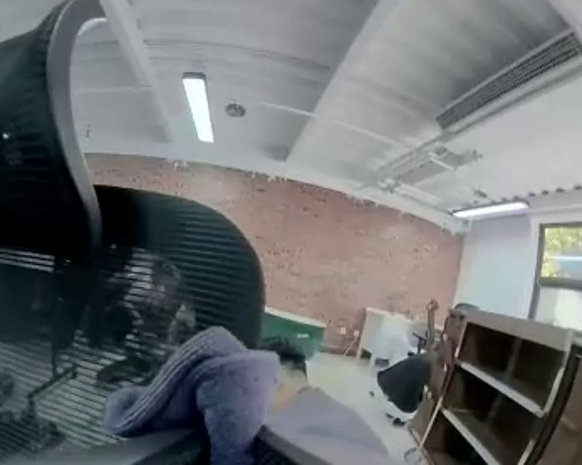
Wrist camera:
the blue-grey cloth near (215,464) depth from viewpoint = 6.5 cm.
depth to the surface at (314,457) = 5.9 cm.
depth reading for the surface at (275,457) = 6.4 cm.
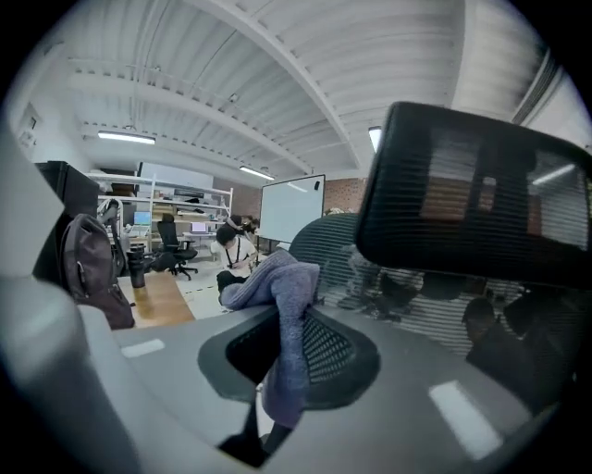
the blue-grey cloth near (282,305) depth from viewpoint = 8.4 cm.
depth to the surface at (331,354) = 6.0 cm.
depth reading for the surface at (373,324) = 6.4 cm.
